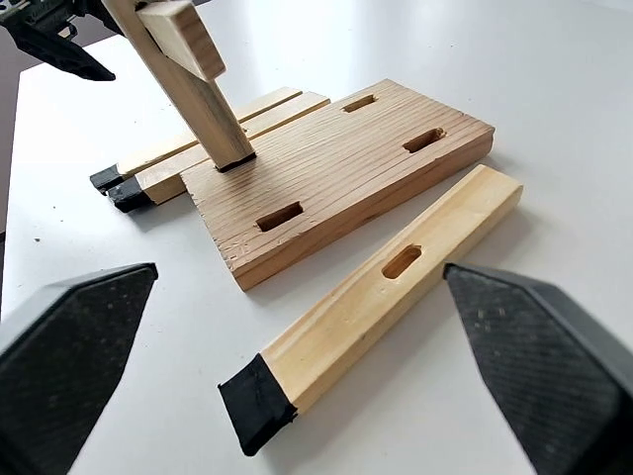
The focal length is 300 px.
What depth does the camera see the lone leg at (387, 286) at? Give it in millimeters. Format: JSON
=> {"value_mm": 170}
Is it the case that pixel (520, 80) is closer to the camera than pixel (593, 123)? Format: JSON
=> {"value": false}
Check if pixel (202, 125) is closer to camera than pixel (390, 95). Format: JSON
=> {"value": true}
Can you tell how far pixel (599, 180) is from the camera? Give it in millimeters. Format: JSON
=> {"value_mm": 213}
What's the distance to pixel (78, 136) from the camera position? Give it in millimeters. Format: JSON
=> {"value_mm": 391}
If I drew a straight line from the lone leg at (387, 286) to pixel (202, 125), how long would it be? Give it in millimeters. Format: JSON
=> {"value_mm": 180}
How far is it from pixel (626, 286) over to pixel (390, 95)? Give it in millimeters. Format: JSON
=> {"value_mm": 228}
